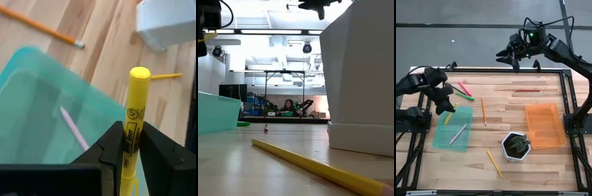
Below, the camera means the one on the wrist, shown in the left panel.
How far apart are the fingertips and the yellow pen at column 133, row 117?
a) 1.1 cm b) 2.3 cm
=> b
